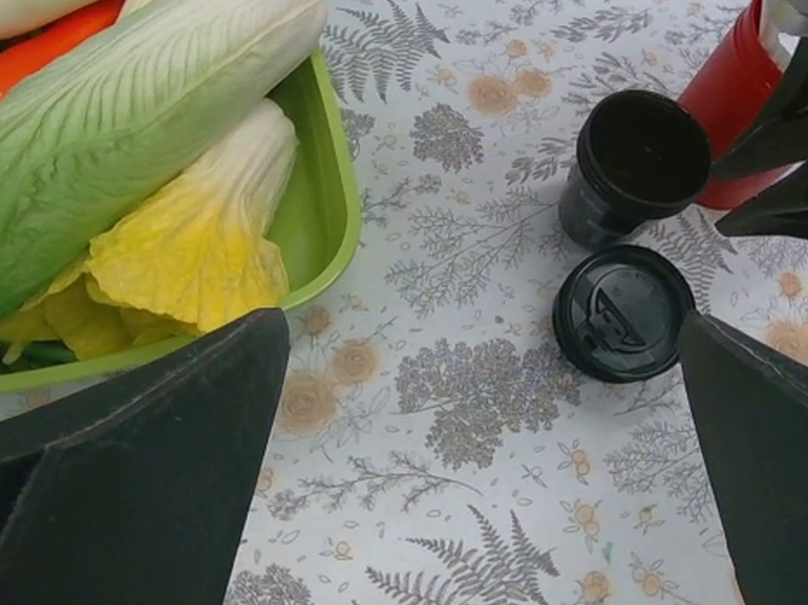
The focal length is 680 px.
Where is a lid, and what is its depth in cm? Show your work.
Position in the image: (625, 301)
Opposite edges: (600, 378), (642, 248)
Apparent size = sqrt((642 - 600)^2 + (378 - 248)^2) = 137 px
Physical size ≈ 9.5 cm
Depth = focal length * physical size / apparent size = 680 * 9.5 / 137 = 47.2 cm
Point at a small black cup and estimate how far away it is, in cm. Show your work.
Position in the image: (644, 152)
Opposite edges: (619, 240), (660, 96)
Apparent size = sqrt((660 - 619)^2 + (240 - 96)^2) = 150 px
Physical size ≈ 10.3 cm
Depth = focal length * physical size / apparent size = 680 * 10.3 / 150 = 46.7 cm
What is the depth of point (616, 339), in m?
0.463
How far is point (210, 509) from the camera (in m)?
0.111
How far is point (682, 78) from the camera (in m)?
0.621
